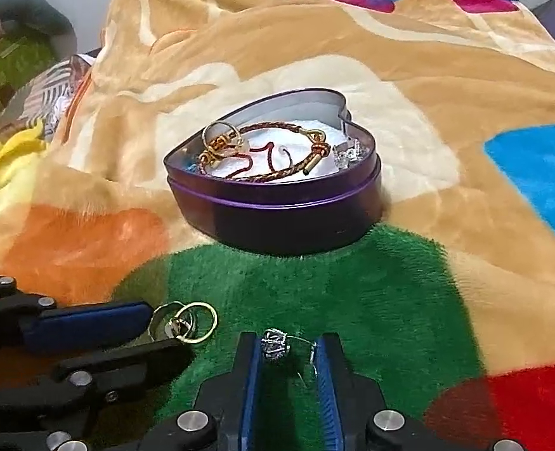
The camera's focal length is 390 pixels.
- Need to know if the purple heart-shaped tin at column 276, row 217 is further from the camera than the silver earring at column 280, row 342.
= Yes.
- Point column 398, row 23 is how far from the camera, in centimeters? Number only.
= 30.3
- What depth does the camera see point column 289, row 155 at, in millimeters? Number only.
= 184
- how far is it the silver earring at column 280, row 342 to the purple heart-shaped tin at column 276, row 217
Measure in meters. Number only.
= 0.048
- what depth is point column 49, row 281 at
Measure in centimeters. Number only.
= 15.8
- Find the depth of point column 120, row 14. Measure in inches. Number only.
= 23.7
